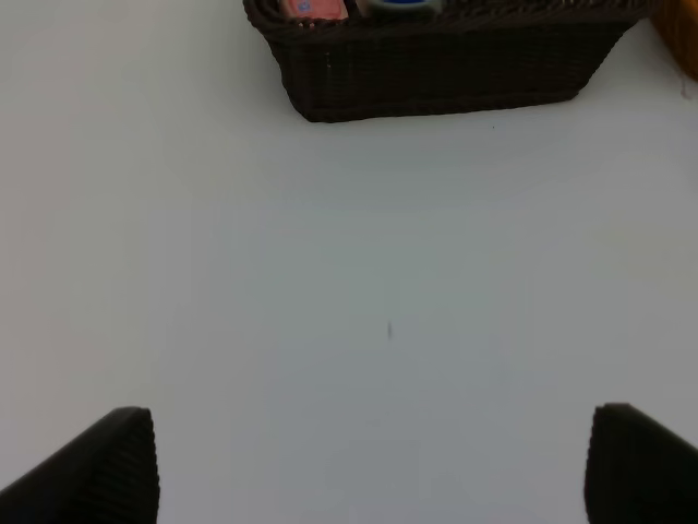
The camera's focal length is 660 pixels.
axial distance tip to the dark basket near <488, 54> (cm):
39.1
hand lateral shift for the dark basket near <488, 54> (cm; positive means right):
+9.3
